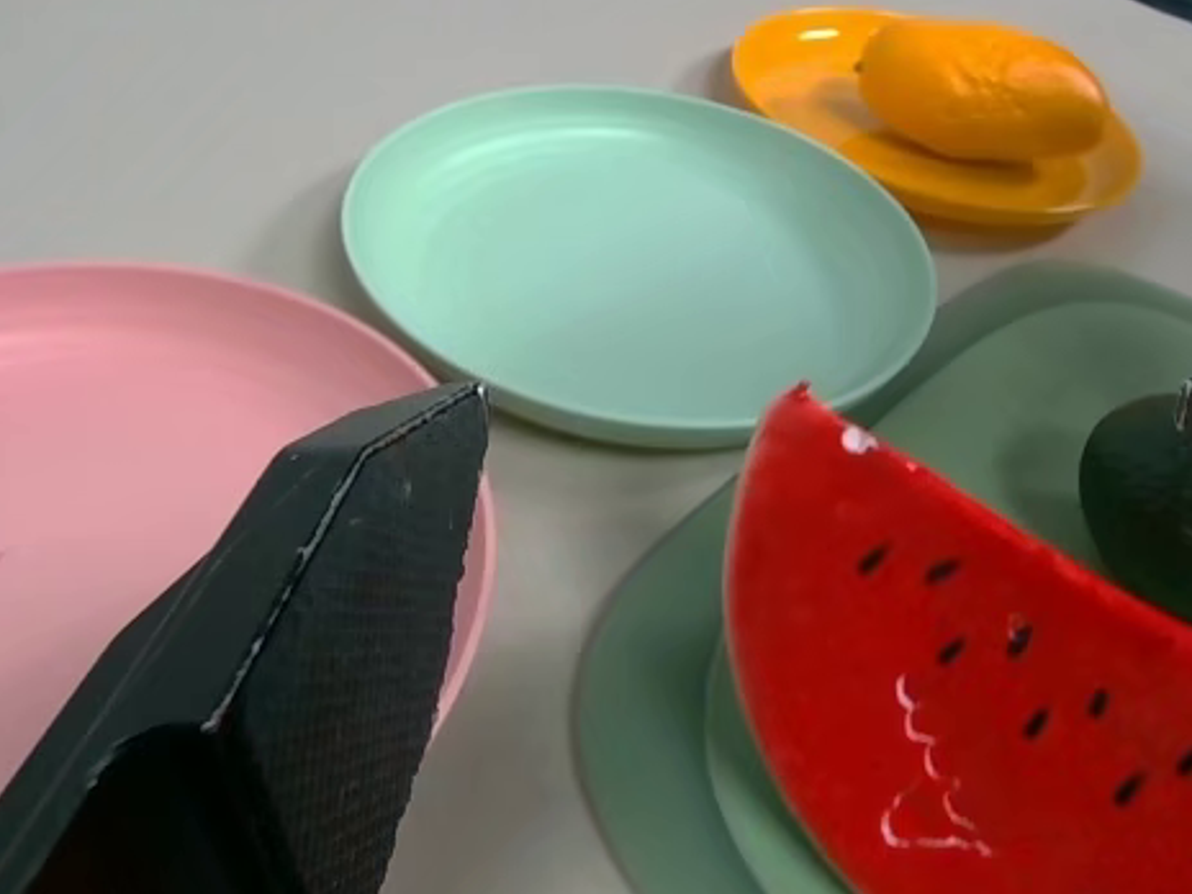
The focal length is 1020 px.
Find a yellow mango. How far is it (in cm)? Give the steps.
Location: (985, 86)
Edge pixels: (855, 81), (1110, 106)
Size in the image = √((1110 - 855)² + (106 - 81)²) = 256 px
Actual size ≈ 11.0 cm
Depth = focal length × actual size / size in the image = 1020 × 11.0 / 256 = 43.8 cm
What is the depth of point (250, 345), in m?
0.266
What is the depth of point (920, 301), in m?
0.323
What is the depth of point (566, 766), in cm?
20.3
